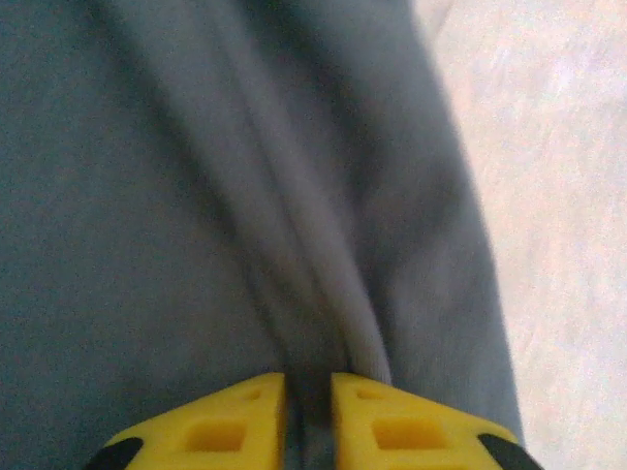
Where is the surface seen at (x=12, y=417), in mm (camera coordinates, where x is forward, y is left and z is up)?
(72, 55, -34)

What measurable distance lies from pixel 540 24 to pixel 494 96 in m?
0.031

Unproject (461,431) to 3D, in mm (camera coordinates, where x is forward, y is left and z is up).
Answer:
(64, -24, -31)

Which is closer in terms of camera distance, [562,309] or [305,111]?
[305,111]

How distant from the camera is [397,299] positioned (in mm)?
104

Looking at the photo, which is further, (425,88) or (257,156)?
(425,88)

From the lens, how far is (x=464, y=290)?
0.116 m

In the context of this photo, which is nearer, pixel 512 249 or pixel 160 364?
pixel 160 364

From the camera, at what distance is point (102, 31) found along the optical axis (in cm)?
7.3

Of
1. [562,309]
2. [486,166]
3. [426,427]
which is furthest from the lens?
[562,309]

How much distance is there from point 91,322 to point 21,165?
0.031 meters

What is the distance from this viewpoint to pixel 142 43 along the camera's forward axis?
7.6cm

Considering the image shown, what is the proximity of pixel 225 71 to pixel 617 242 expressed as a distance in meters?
0.164

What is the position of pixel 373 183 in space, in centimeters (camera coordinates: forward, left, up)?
(10.0, -1.5, 1.3)

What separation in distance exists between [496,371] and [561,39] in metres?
0.109

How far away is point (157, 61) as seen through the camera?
0.255ft

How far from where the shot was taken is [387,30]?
0.331ft

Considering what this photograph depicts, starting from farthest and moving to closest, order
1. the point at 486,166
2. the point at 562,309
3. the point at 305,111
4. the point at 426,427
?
the point at 562,309 → the point at 486,166 → the point at 305,111 → the point at 426,427

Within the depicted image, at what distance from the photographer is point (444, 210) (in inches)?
4.30

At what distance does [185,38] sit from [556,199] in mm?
128

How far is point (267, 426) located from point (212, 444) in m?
0.012

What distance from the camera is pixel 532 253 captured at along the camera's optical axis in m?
0.138

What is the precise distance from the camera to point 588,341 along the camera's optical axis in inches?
6.31
